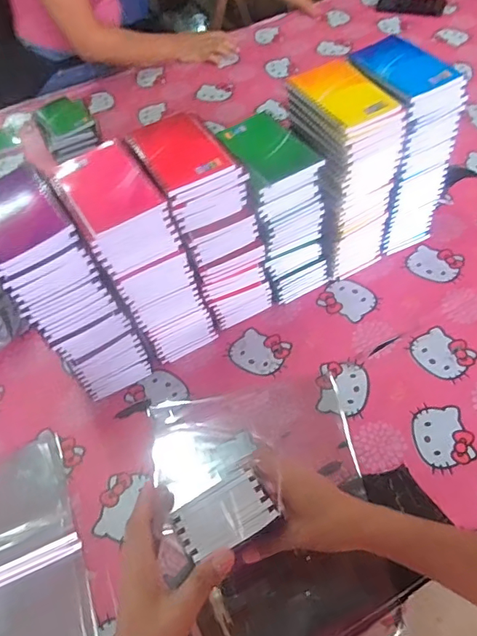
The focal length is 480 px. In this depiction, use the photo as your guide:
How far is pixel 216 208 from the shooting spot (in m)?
0.567

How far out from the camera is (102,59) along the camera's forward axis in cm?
116.5

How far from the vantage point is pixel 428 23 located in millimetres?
1223

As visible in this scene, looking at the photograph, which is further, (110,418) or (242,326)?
(242,326)

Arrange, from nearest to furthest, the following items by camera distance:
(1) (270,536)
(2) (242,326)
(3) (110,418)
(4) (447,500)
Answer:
(1) (270,536), (4) (447,500), (3) (110,418), (2) (242,326)

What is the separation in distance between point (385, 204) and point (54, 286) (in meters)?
0.469

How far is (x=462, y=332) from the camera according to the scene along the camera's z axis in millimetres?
699

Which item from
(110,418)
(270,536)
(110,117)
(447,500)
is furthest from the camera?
(110,117)

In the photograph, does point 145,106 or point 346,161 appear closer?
point 346,161

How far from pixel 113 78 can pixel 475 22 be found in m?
0.922

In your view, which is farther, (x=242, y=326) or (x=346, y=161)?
(x=242, y=326)

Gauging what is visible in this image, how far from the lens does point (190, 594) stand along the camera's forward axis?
14.63 inches

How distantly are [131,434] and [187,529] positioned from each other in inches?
9.07

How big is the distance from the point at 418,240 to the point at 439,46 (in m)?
0.688

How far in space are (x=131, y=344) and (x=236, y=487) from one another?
10.38 inches

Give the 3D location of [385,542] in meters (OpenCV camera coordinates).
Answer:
(0.135, 0.206, 0.425)

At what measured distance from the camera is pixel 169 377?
69.9 centimetres

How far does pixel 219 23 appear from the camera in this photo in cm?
248.9

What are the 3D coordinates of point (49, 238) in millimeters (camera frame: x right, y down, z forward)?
(-191, -80, 500)

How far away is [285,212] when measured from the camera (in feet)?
2.093

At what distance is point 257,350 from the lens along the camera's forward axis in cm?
71.2

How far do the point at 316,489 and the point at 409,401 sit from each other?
242mm

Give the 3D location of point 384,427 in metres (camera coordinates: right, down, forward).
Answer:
(0.192, 0.145, 0.619)
